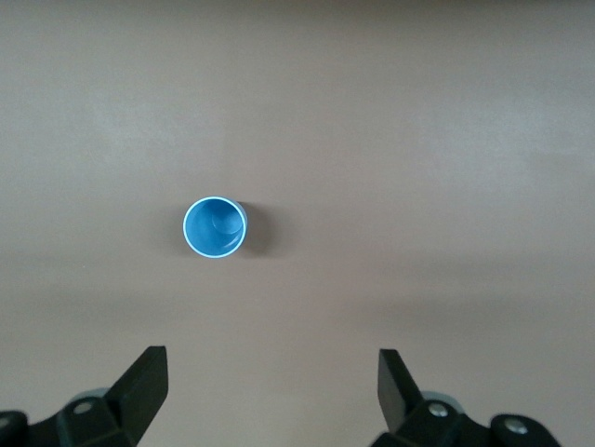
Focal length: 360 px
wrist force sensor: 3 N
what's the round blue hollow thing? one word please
cup
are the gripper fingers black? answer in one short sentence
yes, the gripper fingers are black.
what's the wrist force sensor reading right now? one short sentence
the wrist force sensor reads 3 N.
Depth to the cup @ (215, 227), please. (in centimeters) Round it.
55 centimetres
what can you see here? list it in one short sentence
there's a blue cup on a plain greyish-beige surface, plus two black gripper fingers.
